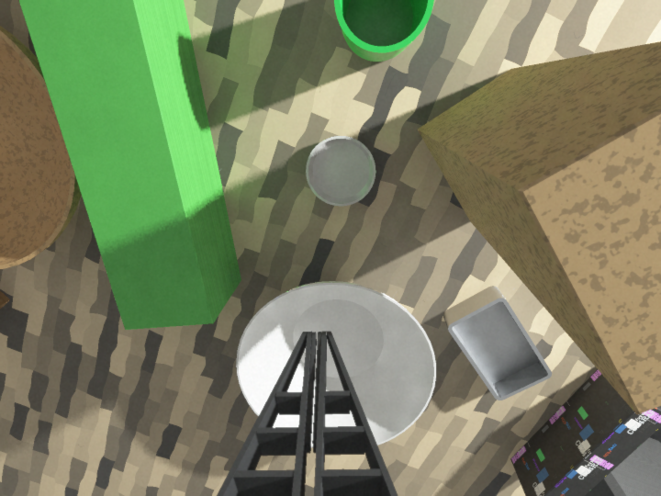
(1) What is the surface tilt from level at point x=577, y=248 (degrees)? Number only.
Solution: 0
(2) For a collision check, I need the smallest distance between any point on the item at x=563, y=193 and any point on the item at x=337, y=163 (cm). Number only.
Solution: 3.7
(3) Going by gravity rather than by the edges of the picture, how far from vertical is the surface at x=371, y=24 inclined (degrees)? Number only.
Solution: 90
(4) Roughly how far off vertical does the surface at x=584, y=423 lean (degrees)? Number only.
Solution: 0
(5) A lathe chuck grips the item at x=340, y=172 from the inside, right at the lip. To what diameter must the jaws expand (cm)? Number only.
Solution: 4.9
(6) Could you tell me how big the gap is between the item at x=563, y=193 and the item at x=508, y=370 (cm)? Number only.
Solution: 5.9
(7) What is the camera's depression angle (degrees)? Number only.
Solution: 70
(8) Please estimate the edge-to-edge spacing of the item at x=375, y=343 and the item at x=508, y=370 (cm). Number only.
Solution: 2.8
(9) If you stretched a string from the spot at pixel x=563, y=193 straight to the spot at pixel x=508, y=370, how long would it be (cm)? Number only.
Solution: 30.5
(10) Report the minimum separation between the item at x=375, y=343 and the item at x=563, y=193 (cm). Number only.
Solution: 7.3
